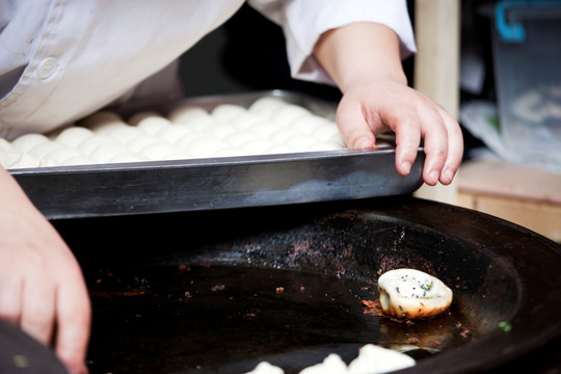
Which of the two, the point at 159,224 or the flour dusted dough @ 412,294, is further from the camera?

point at 159,224

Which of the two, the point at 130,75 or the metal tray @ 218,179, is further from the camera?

point at 130,75

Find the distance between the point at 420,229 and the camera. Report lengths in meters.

0.933

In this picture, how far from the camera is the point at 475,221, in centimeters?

92.9

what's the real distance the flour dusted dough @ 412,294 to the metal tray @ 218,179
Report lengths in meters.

0.193

